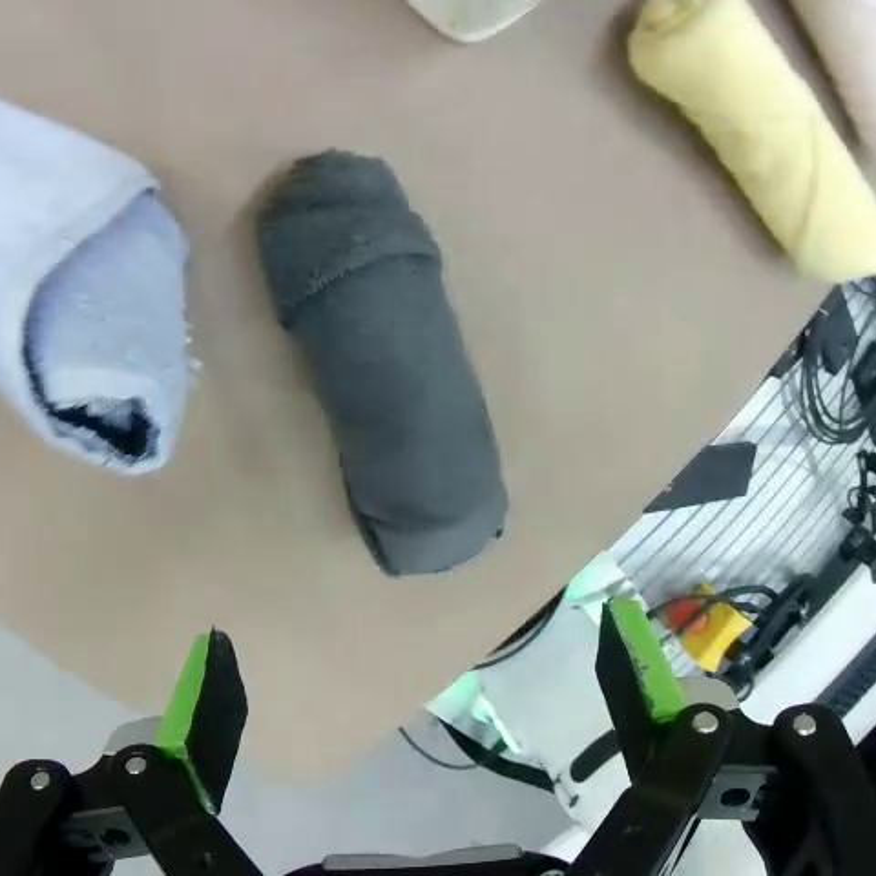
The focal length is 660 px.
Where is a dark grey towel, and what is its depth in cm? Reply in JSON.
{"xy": [347, 254], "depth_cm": 25.8}
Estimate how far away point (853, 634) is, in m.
0.75
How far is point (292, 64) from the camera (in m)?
0.29
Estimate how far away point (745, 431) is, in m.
0.62
